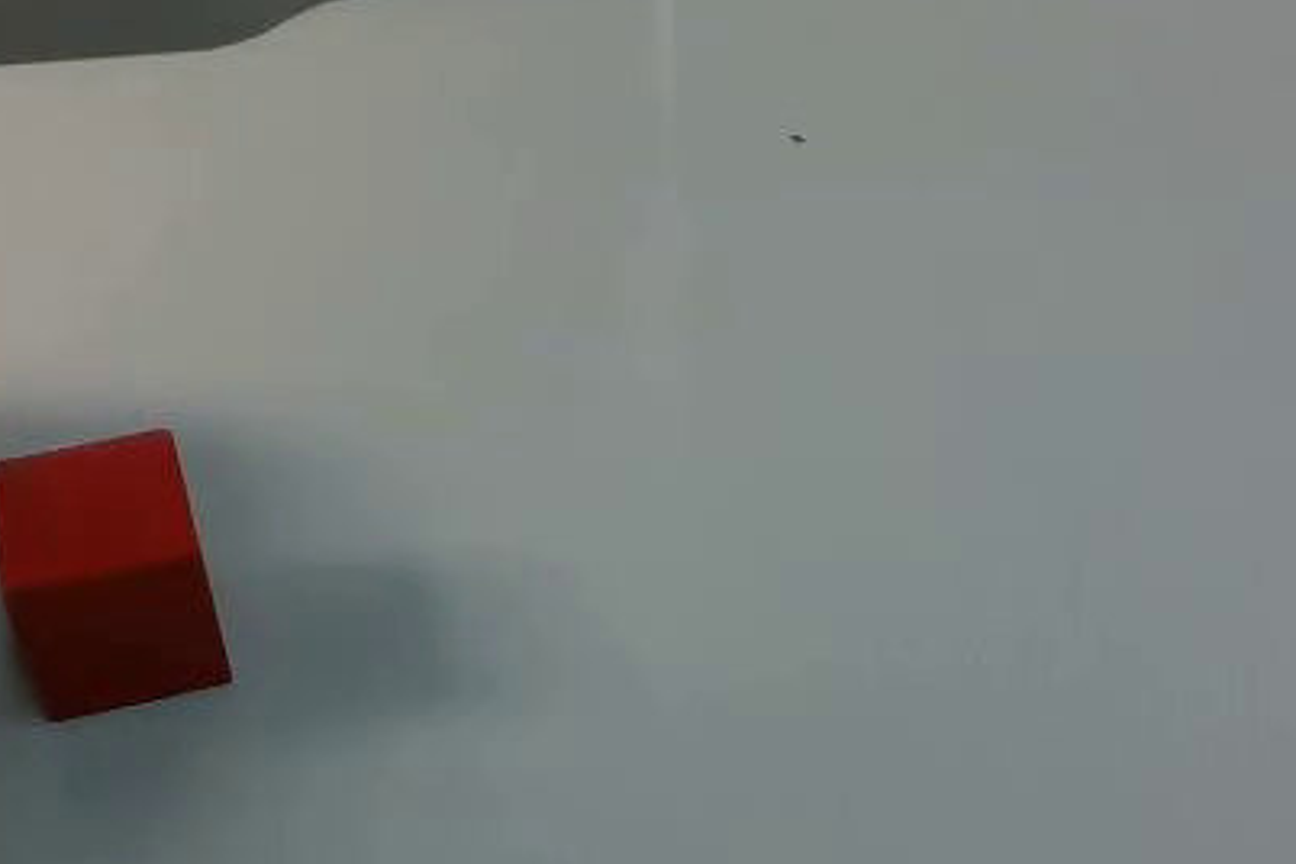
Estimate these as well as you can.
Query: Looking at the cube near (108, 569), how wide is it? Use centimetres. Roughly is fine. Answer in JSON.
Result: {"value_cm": 5}
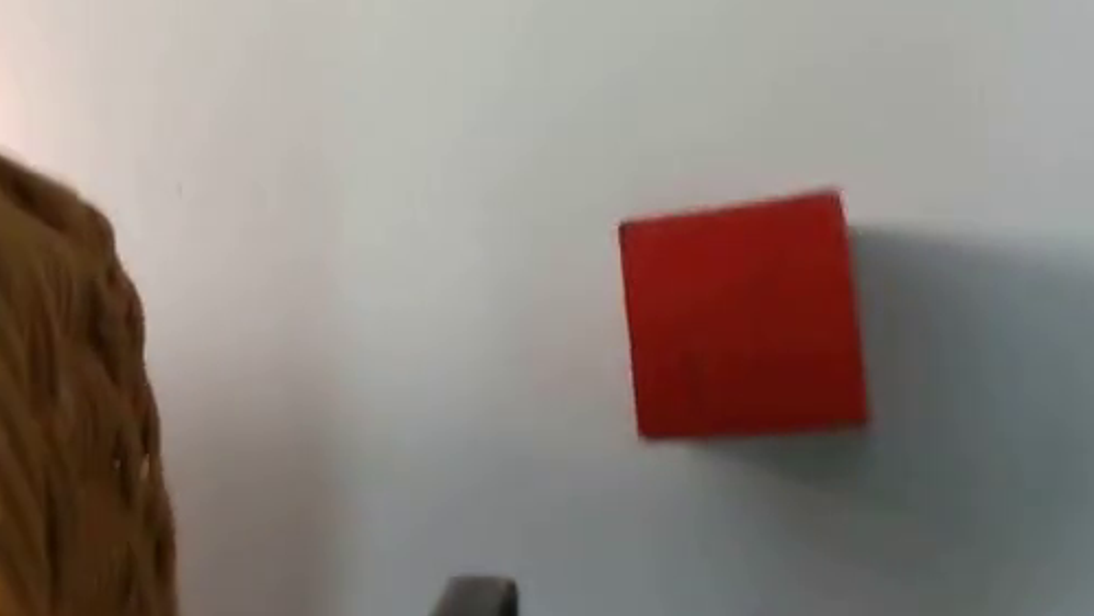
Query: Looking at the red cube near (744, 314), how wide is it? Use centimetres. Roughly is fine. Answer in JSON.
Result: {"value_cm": 5}
